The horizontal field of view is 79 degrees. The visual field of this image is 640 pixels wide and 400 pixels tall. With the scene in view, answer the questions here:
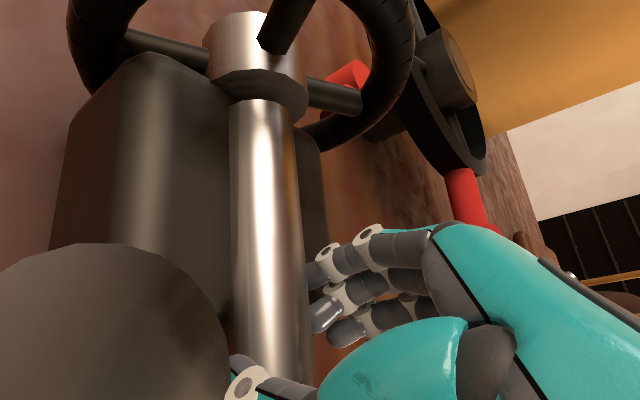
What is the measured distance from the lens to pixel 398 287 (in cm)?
11.5

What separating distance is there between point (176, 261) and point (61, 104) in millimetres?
97

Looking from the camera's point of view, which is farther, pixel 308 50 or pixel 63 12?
pixel 308 50

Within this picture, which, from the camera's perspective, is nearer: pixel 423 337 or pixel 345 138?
pixel 423 337

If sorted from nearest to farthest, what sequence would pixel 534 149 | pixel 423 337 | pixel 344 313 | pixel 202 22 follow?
pixel 423 337
pixel 344 313
pixel 202 22
pixel 534 149

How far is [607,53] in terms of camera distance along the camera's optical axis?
56.8cm

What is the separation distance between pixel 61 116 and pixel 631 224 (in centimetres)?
287.1

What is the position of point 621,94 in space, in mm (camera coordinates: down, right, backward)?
(-726, 2074, -2665)

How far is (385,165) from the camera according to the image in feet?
1.224

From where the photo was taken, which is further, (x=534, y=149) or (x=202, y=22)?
(x=534, y=149)

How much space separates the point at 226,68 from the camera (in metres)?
0.129

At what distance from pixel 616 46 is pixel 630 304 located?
0.442m

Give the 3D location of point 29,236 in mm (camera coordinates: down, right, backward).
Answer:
(12, -96, -127)

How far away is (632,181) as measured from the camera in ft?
7.787

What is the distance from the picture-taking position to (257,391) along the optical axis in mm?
80

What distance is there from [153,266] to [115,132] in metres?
0.046

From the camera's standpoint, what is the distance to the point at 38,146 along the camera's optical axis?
0.139 meters

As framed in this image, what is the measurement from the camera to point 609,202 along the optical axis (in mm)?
2364

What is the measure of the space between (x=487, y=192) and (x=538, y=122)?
273.1 centimetres

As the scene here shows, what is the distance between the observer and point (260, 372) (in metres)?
0.084

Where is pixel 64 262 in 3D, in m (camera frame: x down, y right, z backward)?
(0.012, -0.047, -0.072)

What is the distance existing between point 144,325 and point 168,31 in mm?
178

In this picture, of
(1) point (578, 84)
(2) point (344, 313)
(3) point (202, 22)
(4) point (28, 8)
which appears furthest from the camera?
(1) point (578, 84)
